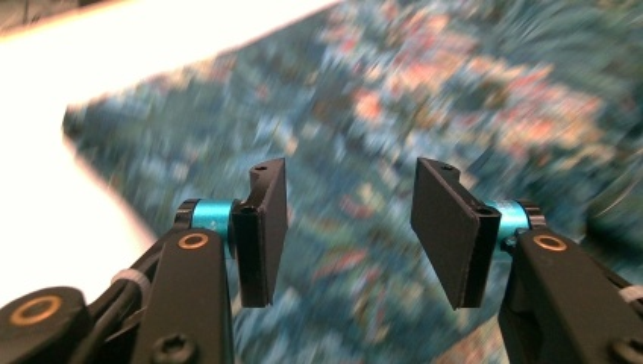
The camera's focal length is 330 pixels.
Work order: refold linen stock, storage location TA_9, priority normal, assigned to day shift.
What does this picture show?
A black two-fingered gripper with bright blue parts is held open above a dark blue-green, floral-patterned cloth lying on a white surface.

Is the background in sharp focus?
No, it's blurry.

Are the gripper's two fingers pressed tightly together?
No, they're apart.

Is the distance from the camera to the fabric at x=393, y=114 smaller than the distance from the camera to pixel x=323, y=190? True or false?
false

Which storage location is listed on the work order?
The storage location listed is TA_9.

